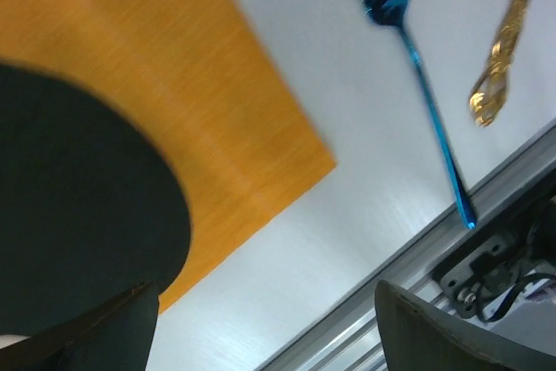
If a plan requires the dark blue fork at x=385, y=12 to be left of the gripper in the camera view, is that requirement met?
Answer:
no
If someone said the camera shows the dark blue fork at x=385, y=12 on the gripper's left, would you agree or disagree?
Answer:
disagree
